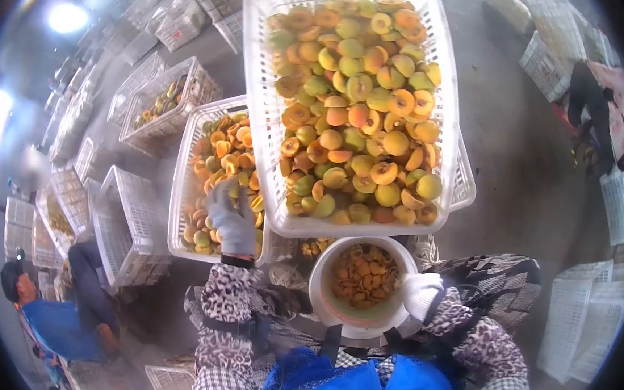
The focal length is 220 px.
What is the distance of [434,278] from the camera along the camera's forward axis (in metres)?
0.37

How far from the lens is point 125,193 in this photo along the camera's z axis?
0.75m

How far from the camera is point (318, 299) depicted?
534 millimetres

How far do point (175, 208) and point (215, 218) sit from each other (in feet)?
1.26

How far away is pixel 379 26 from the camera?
0.33m

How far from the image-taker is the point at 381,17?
0.32 meters

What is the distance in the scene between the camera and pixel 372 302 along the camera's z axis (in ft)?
2.17

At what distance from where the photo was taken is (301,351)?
1.154 feet

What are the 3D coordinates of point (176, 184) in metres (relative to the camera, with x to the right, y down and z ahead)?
(-0.445, -0.035, 0.636)

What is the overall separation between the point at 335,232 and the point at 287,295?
28.3cm

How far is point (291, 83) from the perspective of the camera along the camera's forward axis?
43.8cm

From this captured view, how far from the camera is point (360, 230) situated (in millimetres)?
428

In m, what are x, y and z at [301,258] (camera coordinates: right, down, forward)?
(-0.036, 0.226, 0.762)

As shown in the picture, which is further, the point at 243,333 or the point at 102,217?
the point at 102,217

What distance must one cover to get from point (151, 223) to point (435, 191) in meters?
1.06

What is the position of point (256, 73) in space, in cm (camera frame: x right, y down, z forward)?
(-9.8, -21.7, 34.7)

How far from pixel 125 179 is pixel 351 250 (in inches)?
42.49

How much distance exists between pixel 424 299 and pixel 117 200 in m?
1.41

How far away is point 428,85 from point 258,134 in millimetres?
328
